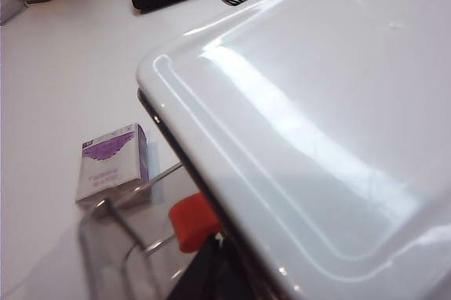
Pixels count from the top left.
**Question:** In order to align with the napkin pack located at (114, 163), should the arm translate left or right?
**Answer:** left

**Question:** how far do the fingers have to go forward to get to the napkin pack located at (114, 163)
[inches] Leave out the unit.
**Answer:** 6.4

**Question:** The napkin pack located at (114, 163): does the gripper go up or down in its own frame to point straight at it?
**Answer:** down

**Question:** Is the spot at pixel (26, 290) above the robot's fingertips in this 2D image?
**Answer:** no

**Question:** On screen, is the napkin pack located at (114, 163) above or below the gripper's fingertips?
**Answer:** above

